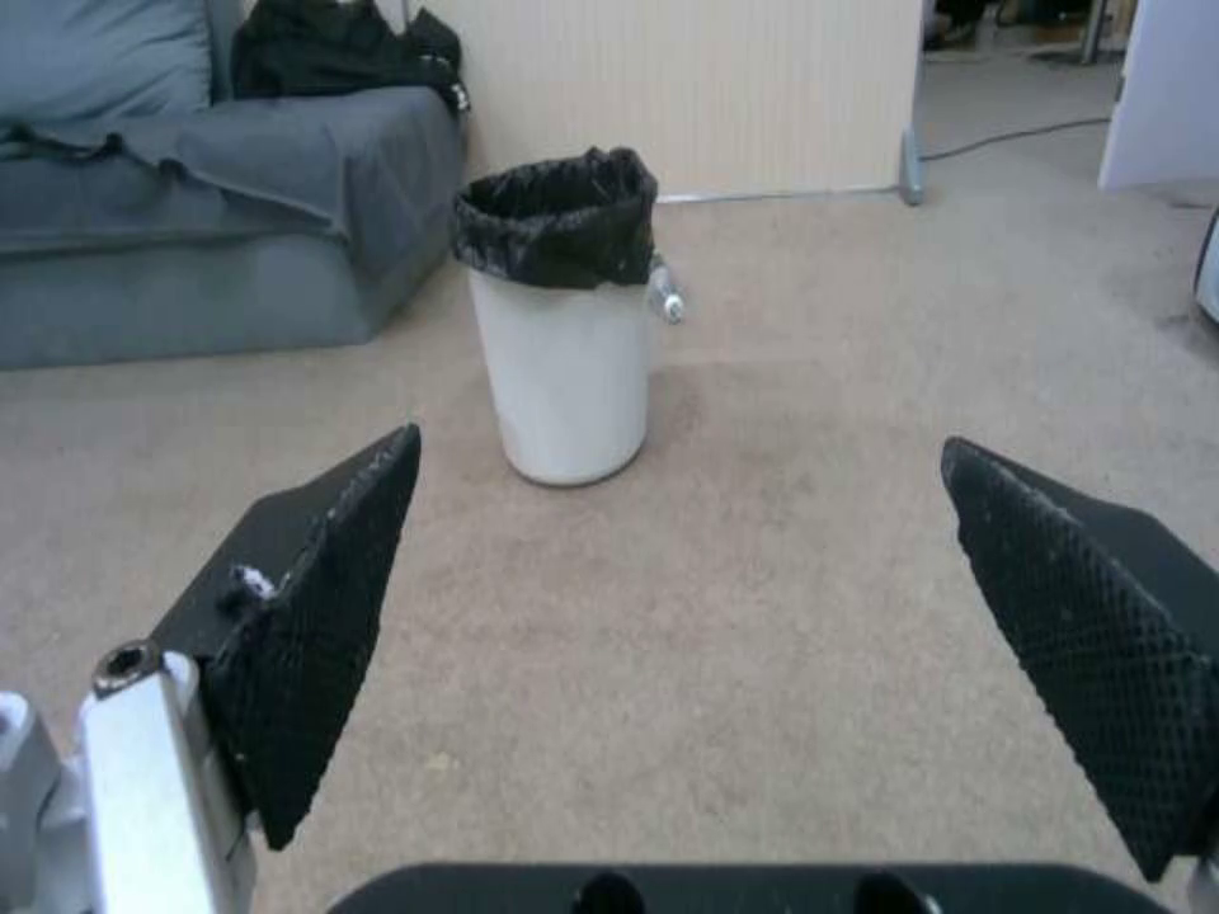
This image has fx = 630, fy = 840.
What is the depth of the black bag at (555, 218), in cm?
68.4
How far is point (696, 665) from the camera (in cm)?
55.5
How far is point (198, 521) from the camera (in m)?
0.792
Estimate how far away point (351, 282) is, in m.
1.117
